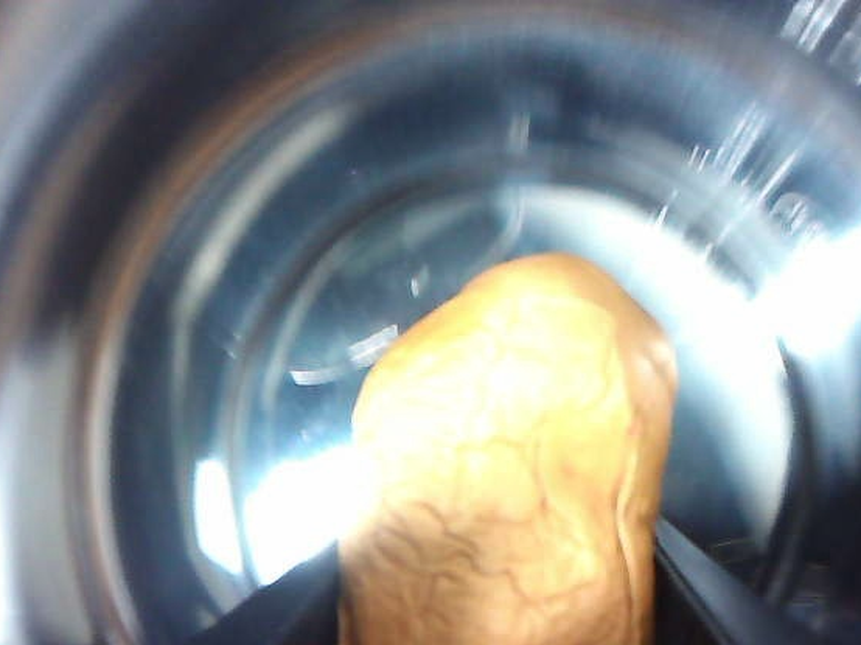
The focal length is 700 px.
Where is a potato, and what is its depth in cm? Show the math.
Pixel: (505, 515)
Endpoints: (356, 490), (654, 521)
Apparent size = √((654 - 356)² + (521 - 490)²) = 300 px
Physical size ≈ 4.3 cm
Depth = focal length × physical size / apparent size = 700 × 4.3 / 300 = 10.0 cm
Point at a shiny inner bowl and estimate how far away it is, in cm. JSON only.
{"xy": [219, 311], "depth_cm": 16.3}
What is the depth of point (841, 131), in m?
0.126
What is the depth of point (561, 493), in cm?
9.6
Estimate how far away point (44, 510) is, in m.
0.147
